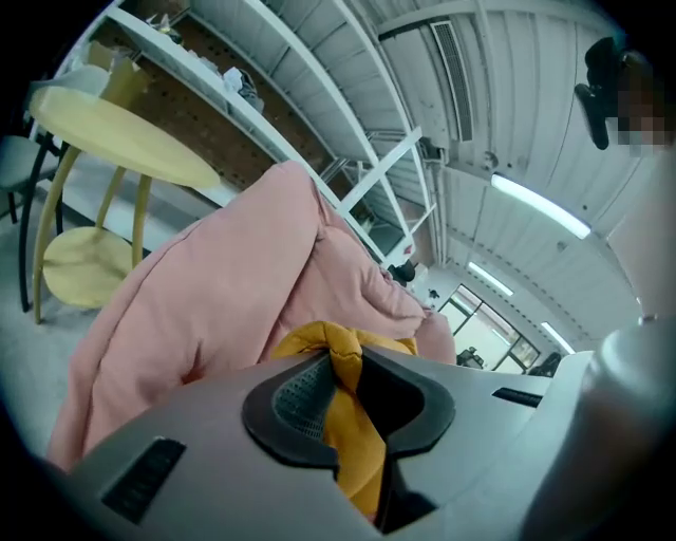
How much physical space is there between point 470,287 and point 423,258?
74.05 inches

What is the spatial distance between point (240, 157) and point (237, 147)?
93mm

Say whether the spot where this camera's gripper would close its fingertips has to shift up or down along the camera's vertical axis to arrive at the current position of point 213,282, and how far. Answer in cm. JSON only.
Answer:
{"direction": "up", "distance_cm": 4.2}

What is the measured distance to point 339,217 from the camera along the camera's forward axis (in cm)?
33.1

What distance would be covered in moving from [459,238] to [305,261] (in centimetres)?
420.2

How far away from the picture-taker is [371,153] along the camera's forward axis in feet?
3.232

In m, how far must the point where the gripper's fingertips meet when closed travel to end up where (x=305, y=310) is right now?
0.156

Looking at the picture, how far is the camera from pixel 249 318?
0.502 ft

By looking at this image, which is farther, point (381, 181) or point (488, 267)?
point (488, 267)

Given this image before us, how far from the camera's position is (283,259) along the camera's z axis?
0.650ft

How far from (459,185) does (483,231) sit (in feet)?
3.741

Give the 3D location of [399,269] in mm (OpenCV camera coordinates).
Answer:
(595, 8, 1585)

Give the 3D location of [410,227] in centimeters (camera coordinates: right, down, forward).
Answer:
(86.2, -52.4, 188.9)

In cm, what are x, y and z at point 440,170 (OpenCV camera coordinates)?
(142.1, -141.7, 186.1)

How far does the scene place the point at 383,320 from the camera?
0.319m

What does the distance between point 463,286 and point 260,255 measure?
19.092ft

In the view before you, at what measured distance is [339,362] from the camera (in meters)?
0.095

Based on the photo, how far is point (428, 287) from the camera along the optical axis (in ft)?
15.641

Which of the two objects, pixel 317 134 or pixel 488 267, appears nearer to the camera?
pixel 317 134

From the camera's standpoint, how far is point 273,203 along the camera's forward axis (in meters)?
0.179

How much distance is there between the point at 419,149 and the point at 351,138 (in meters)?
1.592

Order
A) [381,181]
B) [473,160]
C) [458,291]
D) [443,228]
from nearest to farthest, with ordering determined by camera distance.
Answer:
[381,181] → [473,160] → [443,228] → [458,291]

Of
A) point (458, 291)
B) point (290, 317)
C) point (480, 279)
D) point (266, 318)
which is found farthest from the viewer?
point (458, 291)

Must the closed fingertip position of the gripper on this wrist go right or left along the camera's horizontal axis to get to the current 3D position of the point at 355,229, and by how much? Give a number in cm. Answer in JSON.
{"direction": "right", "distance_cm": 11.1}

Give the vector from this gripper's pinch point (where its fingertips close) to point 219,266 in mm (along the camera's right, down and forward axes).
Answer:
(-113, -55, 8)

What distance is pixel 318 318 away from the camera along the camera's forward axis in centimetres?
25.8

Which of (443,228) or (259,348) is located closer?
(259,348)
